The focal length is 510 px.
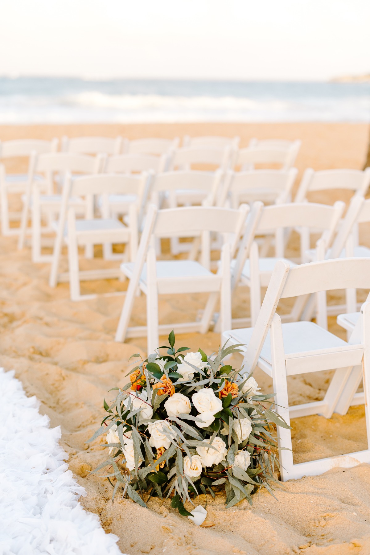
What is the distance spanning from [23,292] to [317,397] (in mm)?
2267

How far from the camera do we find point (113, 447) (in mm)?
1733

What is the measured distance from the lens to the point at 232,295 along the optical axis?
2.93 m

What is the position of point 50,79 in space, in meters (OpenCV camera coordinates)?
(-9.00, -13.27, 33.84)

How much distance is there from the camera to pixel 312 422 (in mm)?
2273

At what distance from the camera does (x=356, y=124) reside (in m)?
16.5

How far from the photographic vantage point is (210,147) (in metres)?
5.61

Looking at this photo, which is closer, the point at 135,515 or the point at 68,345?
the point at 135,515

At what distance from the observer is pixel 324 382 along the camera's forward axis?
106 inches

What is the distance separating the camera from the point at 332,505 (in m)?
1.66

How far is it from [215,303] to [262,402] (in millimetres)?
1115

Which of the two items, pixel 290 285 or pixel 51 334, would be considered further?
pixel 51 334

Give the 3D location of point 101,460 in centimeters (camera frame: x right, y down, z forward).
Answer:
(-32, 70, 194)

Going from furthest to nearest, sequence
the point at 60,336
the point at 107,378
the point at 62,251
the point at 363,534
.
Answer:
the point at 62,251
the point at 60,336
the point at 107,378
the point at 363,534

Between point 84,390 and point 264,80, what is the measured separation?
4811 centimetres

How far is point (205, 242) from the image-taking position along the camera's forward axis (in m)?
3.56

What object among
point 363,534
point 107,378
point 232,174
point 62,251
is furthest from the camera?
point 62,251

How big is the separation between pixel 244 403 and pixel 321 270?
52cm

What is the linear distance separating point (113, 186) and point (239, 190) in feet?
4.62

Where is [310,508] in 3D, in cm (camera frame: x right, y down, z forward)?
(41, 75, 165)

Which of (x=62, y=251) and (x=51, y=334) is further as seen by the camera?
(x=62, y=251)

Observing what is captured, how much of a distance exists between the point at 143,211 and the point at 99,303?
764mm

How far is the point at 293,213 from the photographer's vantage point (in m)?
2.70
